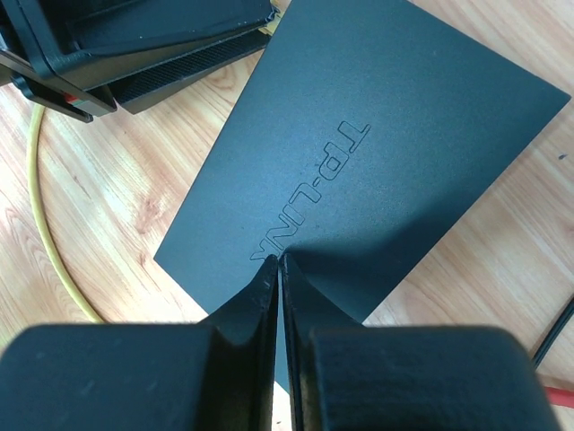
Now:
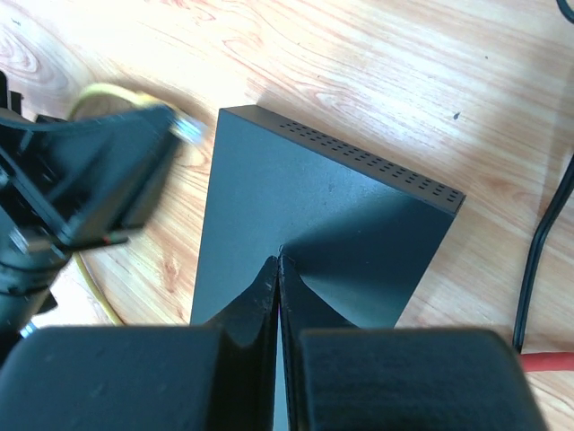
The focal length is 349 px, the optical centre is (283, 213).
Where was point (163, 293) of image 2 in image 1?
[129, 231]
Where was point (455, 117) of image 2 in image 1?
[560, 157]
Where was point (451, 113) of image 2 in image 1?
[558, 153]
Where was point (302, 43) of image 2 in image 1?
hidden
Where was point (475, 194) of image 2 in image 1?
[546, 232]
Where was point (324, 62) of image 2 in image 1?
hidden
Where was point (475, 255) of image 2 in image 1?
[520, 286]
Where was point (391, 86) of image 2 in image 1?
hidden
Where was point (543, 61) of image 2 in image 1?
out of view
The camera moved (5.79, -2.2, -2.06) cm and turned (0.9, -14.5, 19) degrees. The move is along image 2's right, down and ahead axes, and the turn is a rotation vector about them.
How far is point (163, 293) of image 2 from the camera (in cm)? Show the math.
Match in image 1: (129, 231)
Lens distortion: small
Corrected for the turn = (129, 231) rotated by (-0.9, 14.5, -19) degrees = (238, 267)
Shift in x = 238 - 163 = 75 px
Pixels from centre = 238 - 283 = -45 px
Depth = (focal length * move right - pixels from centre * move ahead) / shift = (349 * 5.79 - (-45) * (-2.06)) / 75 = (2020.71 - 92.7) / 75 = 1928.01 / 75 = 25.7 cm
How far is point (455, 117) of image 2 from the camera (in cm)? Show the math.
Match in image 1: (560, 157)
Lens distortion: too large to triangulate
Depth by eye: about 11.8 cm
